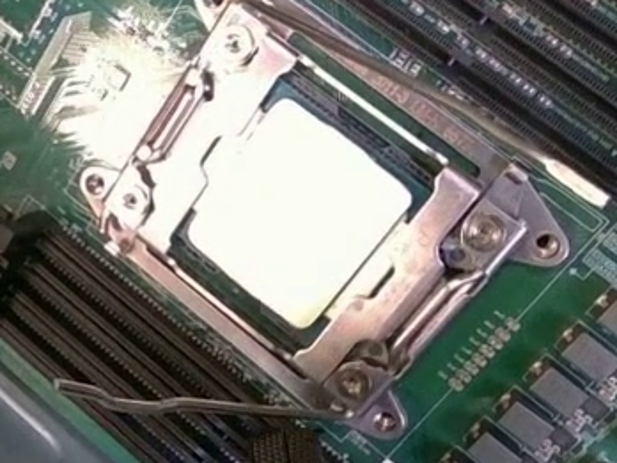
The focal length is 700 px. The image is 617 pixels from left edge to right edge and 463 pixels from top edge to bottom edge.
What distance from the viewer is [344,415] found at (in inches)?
6.61

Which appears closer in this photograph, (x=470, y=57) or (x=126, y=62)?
(x=470, y=57)

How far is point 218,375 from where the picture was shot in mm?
174

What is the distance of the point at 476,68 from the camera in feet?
0.485

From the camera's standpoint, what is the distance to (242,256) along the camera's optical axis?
0.162m

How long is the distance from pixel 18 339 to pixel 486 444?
0.401ft

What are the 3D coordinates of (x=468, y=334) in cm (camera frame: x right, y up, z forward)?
(3.6, -2.3, 16.2)

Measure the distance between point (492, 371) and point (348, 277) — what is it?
1.54 inches

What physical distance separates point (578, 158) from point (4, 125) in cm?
14.0

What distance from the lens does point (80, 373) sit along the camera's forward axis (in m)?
0.183

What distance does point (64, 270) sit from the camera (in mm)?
182

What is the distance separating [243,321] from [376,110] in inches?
2.28

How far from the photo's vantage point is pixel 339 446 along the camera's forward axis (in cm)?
17.4

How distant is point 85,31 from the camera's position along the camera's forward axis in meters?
0.169

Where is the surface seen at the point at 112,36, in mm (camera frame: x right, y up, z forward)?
(-48, 48, 168)

